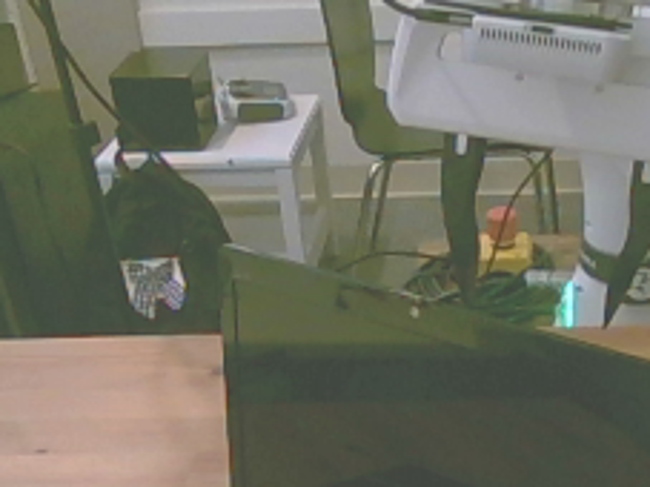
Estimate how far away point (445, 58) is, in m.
0.613
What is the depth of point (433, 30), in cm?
61.0
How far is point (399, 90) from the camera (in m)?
0.625
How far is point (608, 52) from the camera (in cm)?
58.8
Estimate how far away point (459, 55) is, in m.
0.613
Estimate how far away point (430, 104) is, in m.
0.623
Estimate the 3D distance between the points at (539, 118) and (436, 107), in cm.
6.0
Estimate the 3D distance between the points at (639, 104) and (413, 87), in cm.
12.7
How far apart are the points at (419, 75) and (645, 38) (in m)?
0.127
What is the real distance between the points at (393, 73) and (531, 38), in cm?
8.0
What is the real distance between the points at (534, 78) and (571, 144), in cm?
4.0
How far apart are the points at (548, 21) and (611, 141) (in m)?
0.070
